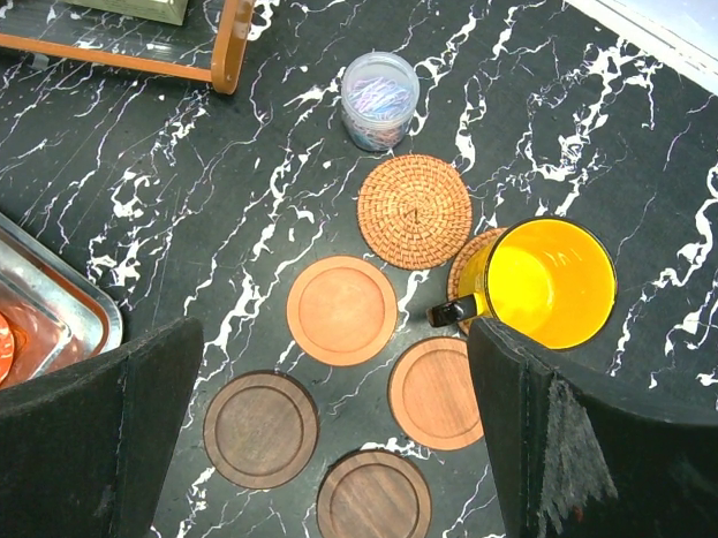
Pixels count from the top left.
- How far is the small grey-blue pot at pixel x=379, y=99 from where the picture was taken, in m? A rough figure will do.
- 0.35 metres
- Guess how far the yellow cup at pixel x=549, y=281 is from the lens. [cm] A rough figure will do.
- 37 centimetres
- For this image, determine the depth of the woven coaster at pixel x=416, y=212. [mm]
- 382 millimetres
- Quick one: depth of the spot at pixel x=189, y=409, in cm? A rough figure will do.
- 36 centimetres
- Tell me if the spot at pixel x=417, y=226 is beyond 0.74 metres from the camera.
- nope
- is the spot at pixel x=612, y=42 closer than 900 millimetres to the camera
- yep
